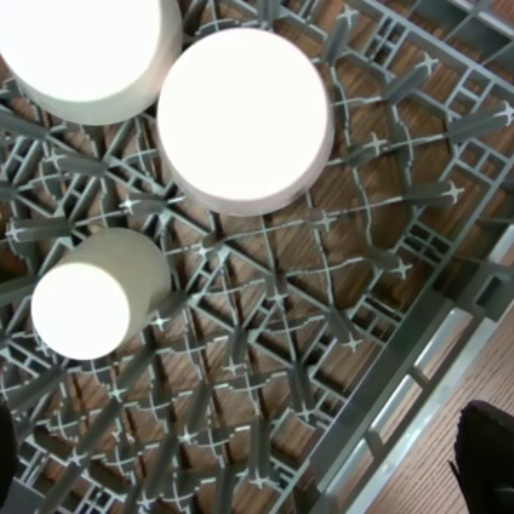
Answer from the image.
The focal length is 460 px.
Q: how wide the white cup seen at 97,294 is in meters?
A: roughly 0.060 meters
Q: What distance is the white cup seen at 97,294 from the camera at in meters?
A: roughly 0.257 meters
